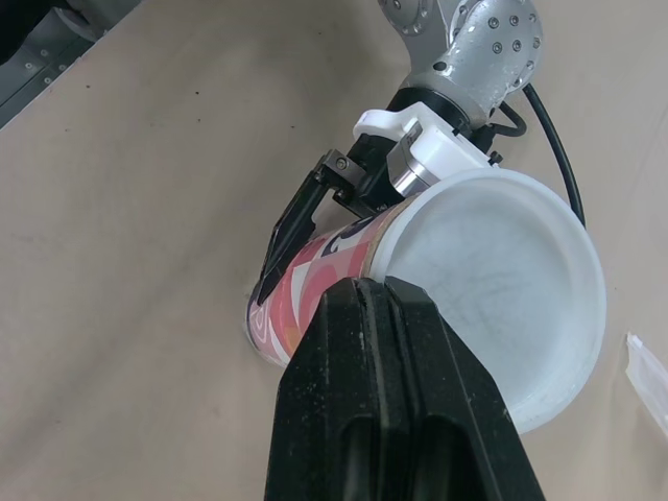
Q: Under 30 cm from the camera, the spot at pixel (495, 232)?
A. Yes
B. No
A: A. Yes
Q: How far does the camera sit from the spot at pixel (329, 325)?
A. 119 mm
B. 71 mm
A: B. 71 mm
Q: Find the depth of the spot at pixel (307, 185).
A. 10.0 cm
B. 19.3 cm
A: B. 19.3 cm
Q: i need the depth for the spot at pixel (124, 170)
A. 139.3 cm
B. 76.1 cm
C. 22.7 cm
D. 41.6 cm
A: C. 22.7 cm
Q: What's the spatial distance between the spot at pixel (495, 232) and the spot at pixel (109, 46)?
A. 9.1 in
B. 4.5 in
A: A. 9.1 in
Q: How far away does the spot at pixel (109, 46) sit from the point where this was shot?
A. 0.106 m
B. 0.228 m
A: B. 0.228 m
